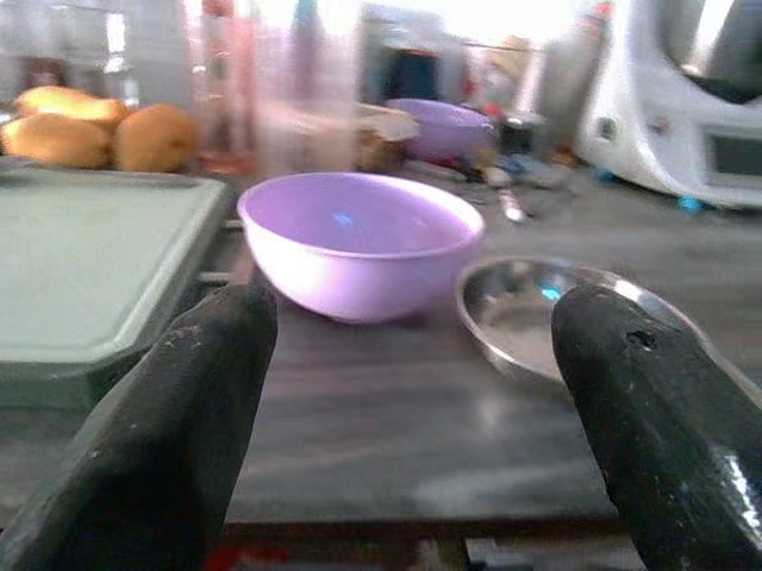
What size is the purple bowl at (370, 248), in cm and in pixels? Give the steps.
Actual size ≈ 11.6 cm
Edge pixels: (249, 248), (472, 248)
Size in the image = 472 - 249 = 223 px
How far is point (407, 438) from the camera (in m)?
0.207
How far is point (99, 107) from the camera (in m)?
0.483
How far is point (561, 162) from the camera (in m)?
0.730
